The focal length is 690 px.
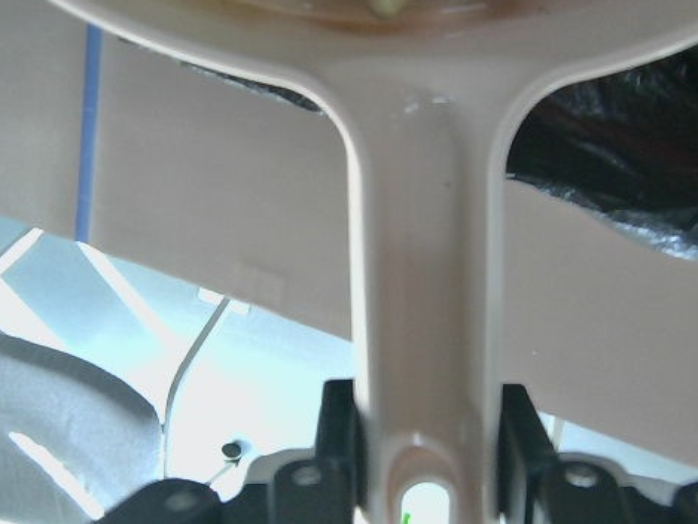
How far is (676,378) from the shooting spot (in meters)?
0.421

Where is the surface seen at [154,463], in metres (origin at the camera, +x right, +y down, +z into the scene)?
(-0.266, 0.275, 0.944)

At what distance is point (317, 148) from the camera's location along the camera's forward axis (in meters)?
0.421

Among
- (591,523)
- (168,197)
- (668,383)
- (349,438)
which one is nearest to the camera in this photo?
(591,523)

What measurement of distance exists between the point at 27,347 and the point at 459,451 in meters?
0.948

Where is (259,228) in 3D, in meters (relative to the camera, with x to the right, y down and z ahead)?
(-0.058, -0.022, 0.449)

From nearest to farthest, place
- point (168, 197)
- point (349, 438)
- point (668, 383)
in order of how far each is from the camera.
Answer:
point (349, 438) → point (668, 383) → point (168, 197)

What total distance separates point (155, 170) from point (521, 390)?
0.362m

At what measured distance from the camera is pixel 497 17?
0.148m

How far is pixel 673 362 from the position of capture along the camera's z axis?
418 millimetres

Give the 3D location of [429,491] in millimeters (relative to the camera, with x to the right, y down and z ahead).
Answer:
(16, 45, 134)

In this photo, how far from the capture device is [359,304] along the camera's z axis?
13.7 cm

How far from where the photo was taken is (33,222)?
491 mm

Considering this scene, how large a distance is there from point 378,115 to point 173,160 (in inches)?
13.48

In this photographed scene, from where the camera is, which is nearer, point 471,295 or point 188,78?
point 471,295

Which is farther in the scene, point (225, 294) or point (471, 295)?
point (225, 294)

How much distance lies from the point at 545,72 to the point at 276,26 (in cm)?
5.8

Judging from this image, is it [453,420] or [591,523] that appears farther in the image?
[453,420]

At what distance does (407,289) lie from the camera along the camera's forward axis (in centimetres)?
13.2

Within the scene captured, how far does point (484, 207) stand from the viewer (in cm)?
13.0

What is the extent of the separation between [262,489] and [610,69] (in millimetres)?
98

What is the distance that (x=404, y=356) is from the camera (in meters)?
0.133

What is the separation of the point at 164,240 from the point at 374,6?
1.129 feet
